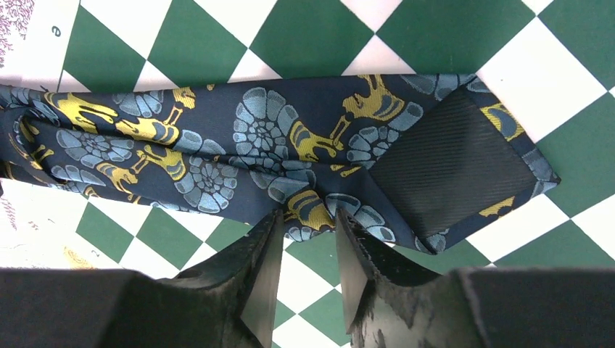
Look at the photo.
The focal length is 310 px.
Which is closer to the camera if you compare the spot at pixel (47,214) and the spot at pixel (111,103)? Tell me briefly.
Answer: The spot at pixel (111,103) is nearer the lens.
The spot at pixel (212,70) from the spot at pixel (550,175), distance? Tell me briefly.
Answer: That's roughly 146mm.
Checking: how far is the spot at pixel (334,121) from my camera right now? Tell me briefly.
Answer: The spot at pixel (334,121) sits about 129mm away.
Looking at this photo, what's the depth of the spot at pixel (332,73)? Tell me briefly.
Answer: It's 128mm away.
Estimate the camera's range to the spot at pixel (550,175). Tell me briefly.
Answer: Approximately 120mm.
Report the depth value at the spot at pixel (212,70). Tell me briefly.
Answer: 140mm from the camera.
